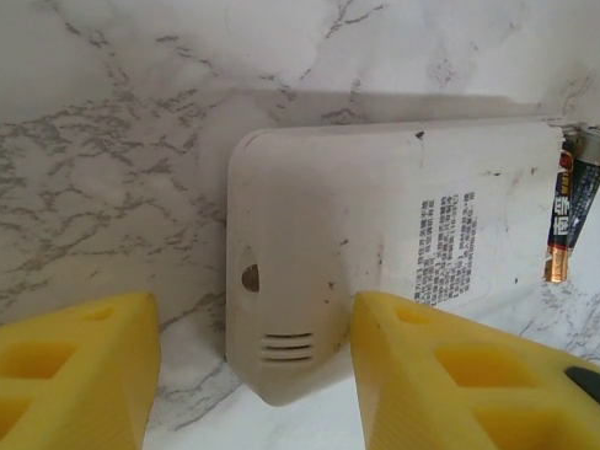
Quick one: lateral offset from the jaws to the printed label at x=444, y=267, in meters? right by 0.042 meters
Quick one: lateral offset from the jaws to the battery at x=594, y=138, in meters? right by 0.098 meters
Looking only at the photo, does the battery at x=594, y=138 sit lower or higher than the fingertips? higher
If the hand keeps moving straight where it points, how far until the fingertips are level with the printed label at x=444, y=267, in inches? 0.6 inches
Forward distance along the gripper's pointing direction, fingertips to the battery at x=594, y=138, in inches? 2.3 inches
